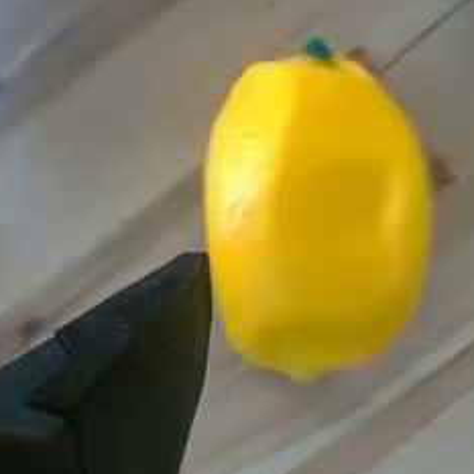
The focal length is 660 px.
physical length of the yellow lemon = 6.9 centimetres.
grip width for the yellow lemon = 4.5 centimetres.
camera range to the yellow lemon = 12.1 centimetres.
